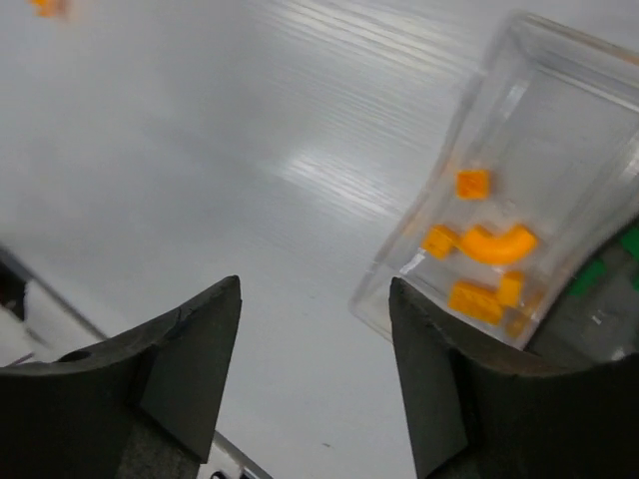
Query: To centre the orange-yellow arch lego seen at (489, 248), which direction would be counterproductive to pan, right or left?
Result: left
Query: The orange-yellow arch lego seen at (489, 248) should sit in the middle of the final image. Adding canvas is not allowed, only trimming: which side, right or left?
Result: left
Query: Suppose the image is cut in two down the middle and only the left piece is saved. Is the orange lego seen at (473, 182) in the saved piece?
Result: no
